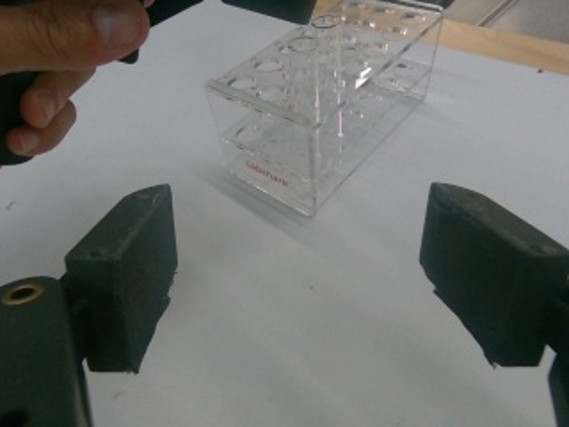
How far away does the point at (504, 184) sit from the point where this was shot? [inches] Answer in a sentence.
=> The point at (504, 184) lies at roughly 10.1 inches from the camera.
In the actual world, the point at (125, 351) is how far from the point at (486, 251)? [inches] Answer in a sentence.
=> The point at (125, 351) and the point at (486, 251) sit about 2.9 inches from each other.
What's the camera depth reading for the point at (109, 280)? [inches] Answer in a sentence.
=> In camera coordinates, the point at (109, 280) has a depth of 2.7 inches.
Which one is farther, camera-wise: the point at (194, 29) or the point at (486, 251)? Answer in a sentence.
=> Comparing the point at (486, 251) and the point at (194, 29), the more distant object is the point at (194, 29).
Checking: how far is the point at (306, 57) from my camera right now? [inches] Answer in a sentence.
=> In this image, the depth of the point at (306, 57) is roughly 7.4 inches.
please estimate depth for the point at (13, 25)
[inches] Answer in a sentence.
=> The estimated depth of the point at (13, 25) from the camera is 4.2 inches.
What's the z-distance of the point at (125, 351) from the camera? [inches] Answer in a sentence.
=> In this image, the depth of the point at (125, 351) is roughly 2.8 inches.
